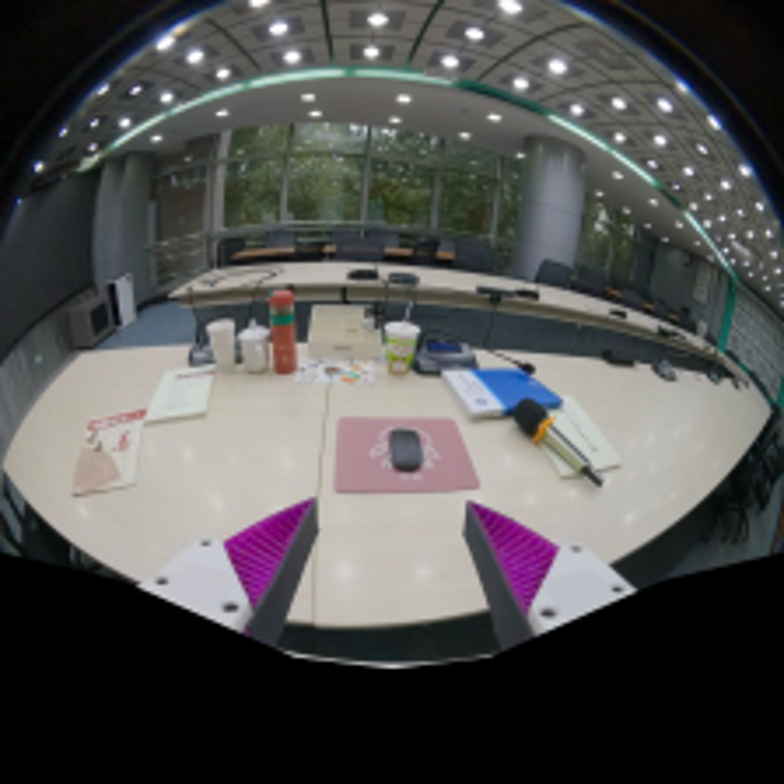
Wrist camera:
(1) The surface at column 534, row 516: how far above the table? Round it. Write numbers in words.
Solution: Zero centimetres.
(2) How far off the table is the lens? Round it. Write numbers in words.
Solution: Forty-one centimetres.
